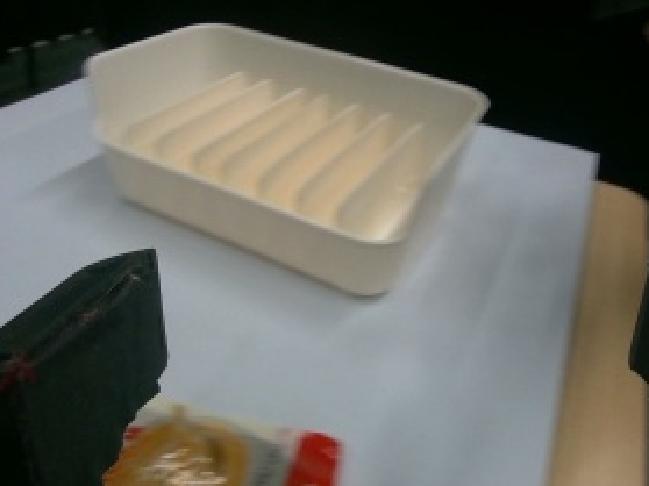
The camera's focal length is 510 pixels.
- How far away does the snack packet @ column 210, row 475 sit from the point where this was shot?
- 19.1 cm from the camera.
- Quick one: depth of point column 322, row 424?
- I'd estimate 23.3 cm.
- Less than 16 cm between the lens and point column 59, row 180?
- nope
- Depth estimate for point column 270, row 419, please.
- Estimated at 23.4 cm.
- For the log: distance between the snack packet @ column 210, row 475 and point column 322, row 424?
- Looks like 6.0 cm.
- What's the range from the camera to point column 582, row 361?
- It's 28.6 cm away.
